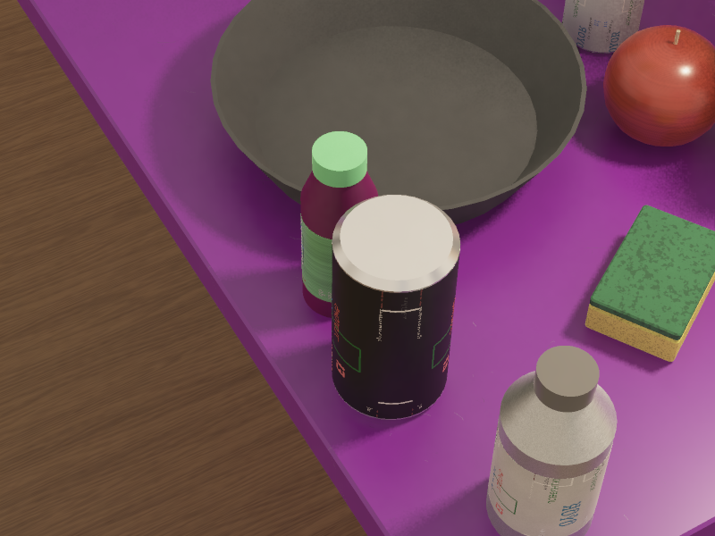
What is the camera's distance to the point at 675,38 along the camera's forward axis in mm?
933

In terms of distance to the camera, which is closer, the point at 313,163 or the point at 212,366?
the point at 313,163

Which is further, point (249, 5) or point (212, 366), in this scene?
point (212, 366)

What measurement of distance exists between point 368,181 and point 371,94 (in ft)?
0.633

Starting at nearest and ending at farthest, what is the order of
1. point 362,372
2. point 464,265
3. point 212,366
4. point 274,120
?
point 362,372
point 464,265
point 274,120
point 212,366

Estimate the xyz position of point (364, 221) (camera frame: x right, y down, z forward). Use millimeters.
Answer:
(3, -24, 772)

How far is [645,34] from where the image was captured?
0.949m

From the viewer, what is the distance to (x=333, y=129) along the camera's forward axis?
0.981 m

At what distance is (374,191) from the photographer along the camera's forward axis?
2.726 ft

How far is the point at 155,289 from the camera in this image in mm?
1824

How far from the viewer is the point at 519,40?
101.3cm

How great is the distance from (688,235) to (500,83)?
0.187 meters

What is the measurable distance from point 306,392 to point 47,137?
122.6 centimetres

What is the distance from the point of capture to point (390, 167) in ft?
3.147

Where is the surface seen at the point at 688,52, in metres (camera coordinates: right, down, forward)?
(0.207, -0.135, 0.933)

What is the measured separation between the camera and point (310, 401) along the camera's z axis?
0.847 m

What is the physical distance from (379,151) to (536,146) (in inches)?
4.03
